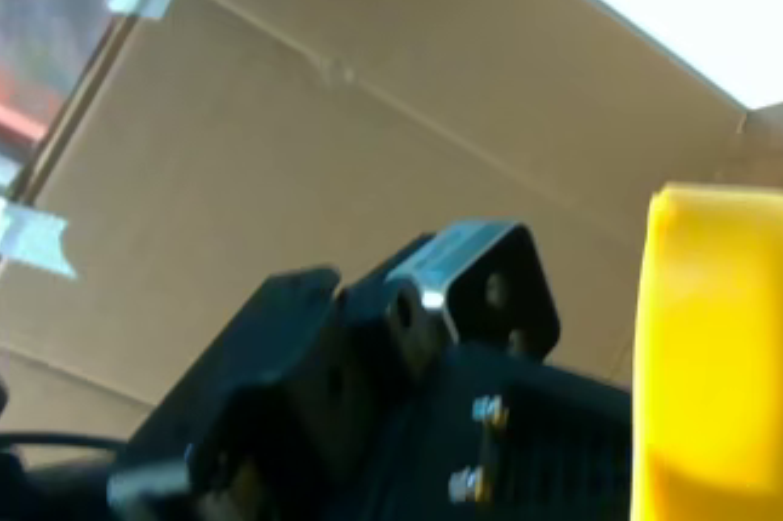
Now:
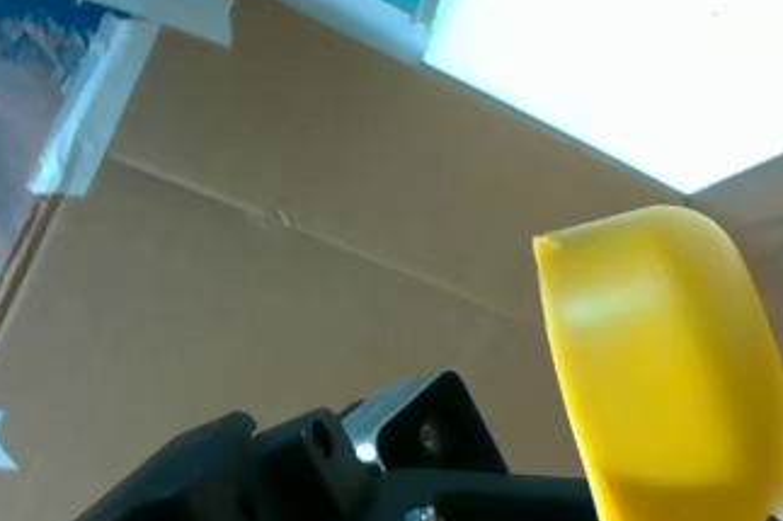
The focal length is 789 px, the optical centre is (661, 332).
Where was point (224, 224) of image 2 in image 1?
[291, 69]
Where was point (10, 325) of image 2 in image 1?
[79, 140]
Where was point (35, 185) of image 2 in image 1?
[113, 2]
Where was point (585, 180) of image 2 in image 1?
[650, 80]
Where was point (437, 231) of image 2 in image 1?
[498, 108]
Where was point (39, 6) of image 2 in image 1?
out of view
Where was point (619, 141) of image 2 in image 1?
[692, 43]
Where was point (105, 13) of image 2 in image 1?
out of view
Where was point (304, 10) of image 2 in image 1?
out of view
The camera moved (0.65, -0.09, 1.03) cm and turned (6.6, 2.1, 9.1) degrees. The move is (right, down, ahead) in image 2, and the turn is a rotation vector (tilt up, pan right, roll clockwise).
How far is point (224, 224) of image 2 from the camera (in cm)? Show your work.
Match in image 1: (291, 69)
Lens distortion: small
Without the rotation = (291, 69) rotated by (-6.6, -2.1, -9.1) degrees = (236, 225)
Disparity in x = 236 - 224 = 12 px
Pixels from centre = 236 - 661 = -425 px
Depth = (focal length × move right - pixels from centre × move ahead) / disparity = (789 × 0.65 - (-425) × 1.03) / 12 = (512.85 - (-437.75)) / 12 = 950.6 / 12 = 79.2 cm
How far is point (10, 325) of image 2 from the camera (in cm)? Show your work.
Match in image 1: (79, 140)
Lens distortion: too large to triangulate
Estimated depth ≈ 72.7 cm
